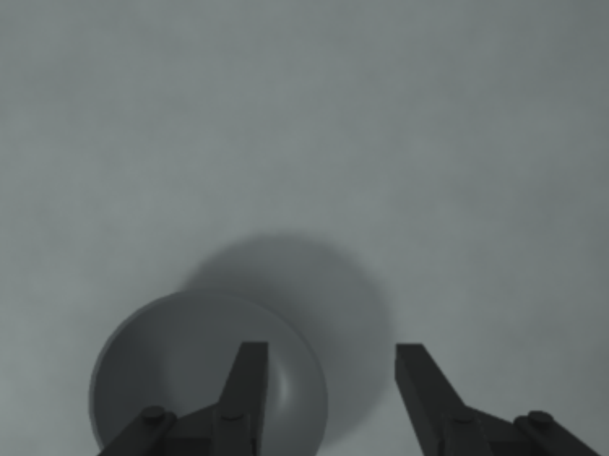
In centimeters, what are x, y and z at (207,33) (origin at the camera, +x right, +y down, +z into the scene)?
(-6.0, -12.0, 35.4)

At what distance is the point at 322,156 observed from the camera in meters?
0.368

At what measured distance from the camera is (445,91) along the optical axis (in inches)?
14.30

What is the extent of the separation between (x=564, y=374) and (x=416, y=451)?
4.34 inches

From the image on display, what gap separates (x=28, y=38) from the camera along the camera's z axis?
0.352 meters

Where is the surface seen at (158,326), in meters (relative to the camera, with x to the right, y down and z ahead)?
(-0.092, 0.062, 0.371)

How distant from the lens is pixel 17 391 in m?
0.390

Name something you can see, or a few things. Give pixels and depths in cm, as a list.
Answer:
- bowl (192,372): 38.6 cm

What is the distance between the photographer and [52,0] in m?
0.349

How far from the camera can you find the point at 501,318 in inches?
15.29

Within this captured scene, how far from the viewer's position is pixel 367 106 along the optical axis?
364 mm

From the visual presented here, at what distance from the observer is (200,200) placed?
0.371m
